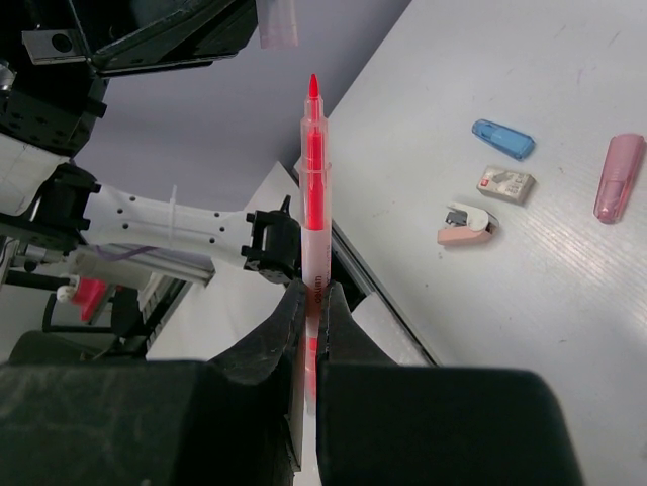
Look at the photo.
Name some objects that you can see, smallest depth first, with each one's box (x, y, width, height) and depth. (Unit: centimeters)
pink marker cap: [593, 134, 52, 90], 36.7 cm
white eraser: [477, 166, 58, 39], 43.5 cm
pink stapler: [438, 202, 61, 44], 44.6 cm

